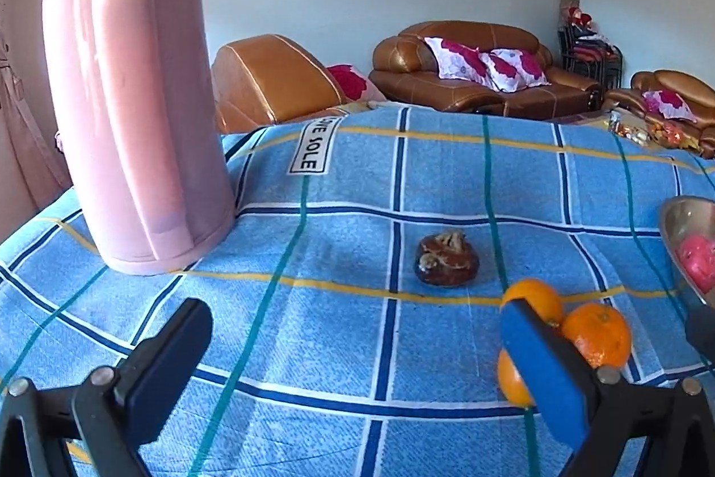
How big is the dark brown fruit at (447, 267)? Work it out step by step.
True span ≈ 3.7 cm
Edges: (447, 231), (447, 287)
Span in the image = 287 − 231 = 56 px
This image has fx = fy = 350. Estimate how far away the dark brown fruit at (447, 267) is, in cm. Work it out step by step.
Depth = focal length × true span / span in the image = 350 × 3.7 / 56 = 23.1 cm
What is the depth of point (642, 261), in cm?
22.4
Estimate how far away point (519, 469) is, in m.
0.11
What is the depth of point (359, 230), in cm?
26.6
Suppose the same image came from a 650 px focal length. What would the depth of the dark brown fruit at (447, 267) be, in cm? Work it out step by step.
Depth = focal length × true span / span in the image = 650 × 3.7 / 56 = 42.9 cm
